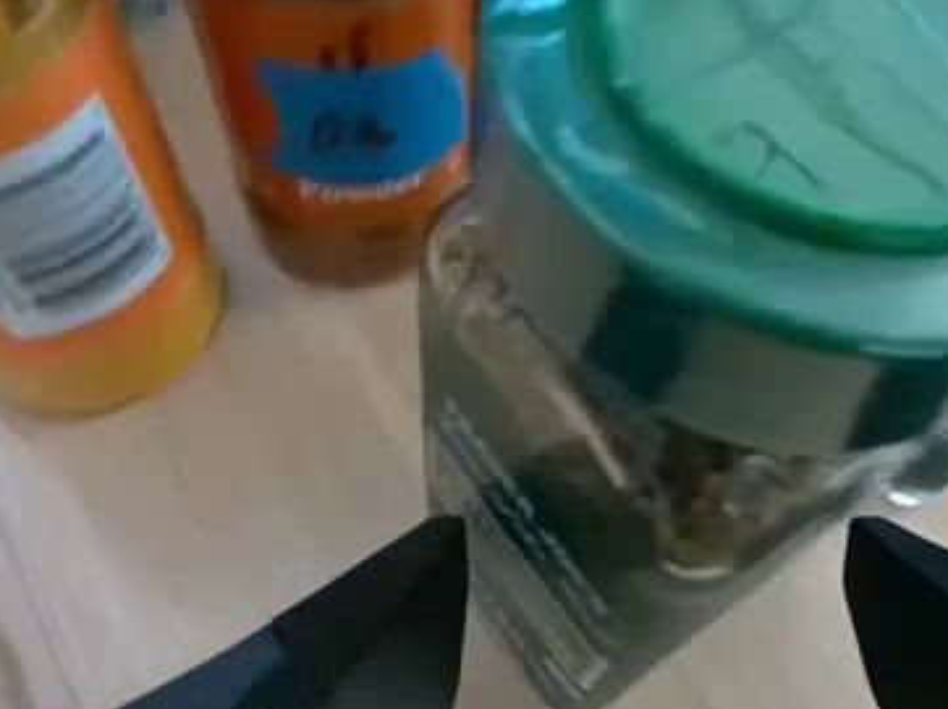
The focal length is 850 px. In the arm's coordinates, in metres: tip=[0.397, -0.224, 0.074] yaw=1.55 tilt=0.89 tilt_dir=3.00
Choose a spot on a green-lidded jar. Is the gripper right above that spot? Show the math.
Green-lidded jar: pixel (802, 276)
Spot straight below the gripper: (660, 551)
Error right in the image: about -0.006 m (measured in the arm's xy plane; from this camera angle, the point appears right of the landing spot)
Error up in the image: about -0.006 m (measured in the arm's xy plane; from this camera angle, the point appears above the landing spot)
Image right, in the arm's axes = (cos(yaw), sin(yaw)) = (cos(1.55), sin(1.55)) = (0.021, 1.000)
Image up, in the arm's axes = (-sin(yaw), cos(yaw)) = (-1.000, 0.021)
Move = error right * image right + error up * image up = -0.006 * (0.021, 1.000) + (-0.006) * (-1.000, 0.021) = (0.006, -0.006) m
Goal = tip + move = (0.397, -0.224) + (0.006, -0.006) = (0.403, -0.230) m
Length of the move = sqrt(0.006^2 + (-0.006)^2) = 0.008 m
Lined up (within 0.02 m)? 0.008 < 0.02, so yes
